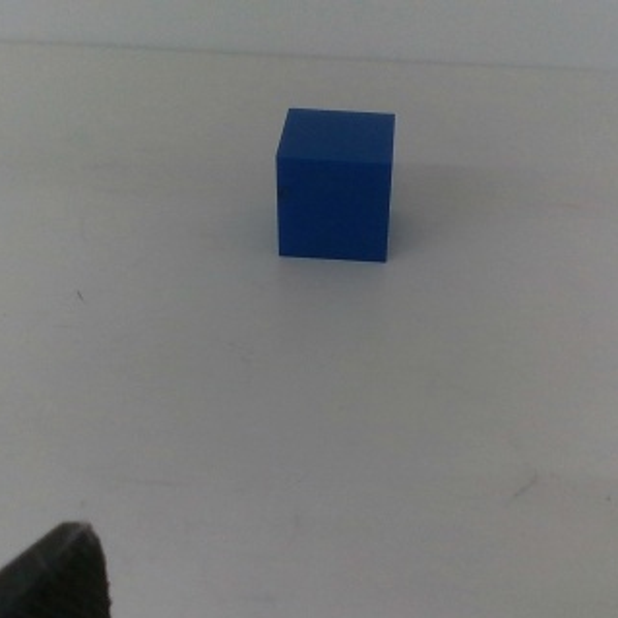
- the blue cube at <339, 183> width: 2.0 inches.
